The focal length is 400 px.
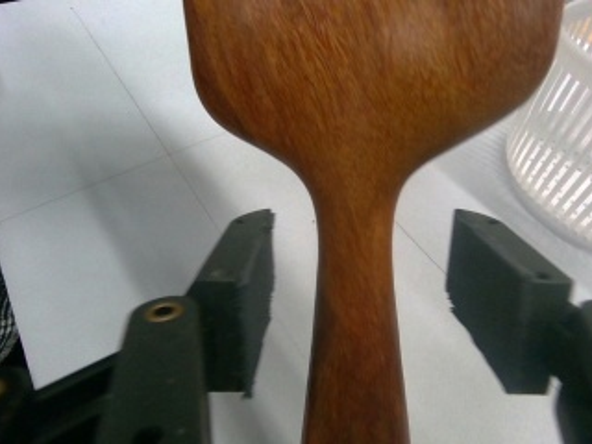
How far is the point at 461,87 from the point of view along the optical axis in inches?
3.14

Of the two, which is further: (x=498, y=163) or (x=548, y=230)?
(x=498, y=163)

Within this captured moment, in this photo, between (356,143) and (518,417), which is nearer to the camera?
(356,143)

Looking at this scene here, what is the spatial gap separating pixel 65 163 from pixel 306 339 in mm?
196

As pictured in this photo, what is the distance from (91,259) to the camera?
0.749 ft

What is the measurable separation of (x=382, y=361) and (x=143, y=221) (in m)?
0.198

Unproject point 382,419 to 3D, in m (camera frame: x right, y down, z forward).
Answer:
(0.017, 0.040, 0.079)

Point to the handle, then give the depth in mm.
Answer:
(354, 278), 83 mm

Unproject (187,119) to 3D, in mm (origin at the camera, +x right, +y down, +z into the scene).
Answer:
(-78, -75, 299)

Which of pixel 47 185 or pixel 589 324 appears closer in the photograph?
pixel 589 324

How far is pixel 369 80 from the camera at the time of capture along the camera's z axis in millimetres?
80

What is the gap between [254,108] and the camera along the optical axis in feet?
0.281

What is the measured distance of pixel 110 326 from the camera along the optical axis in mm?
206

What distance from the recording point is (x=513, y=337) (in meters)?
0.074

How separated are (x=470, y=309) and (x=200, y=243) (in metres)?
0.174

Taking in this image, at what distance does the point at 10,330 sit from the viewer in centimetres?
25.2

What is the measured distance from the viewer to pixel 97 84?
1.055 ft

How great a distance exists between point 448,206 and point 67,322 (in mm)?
224
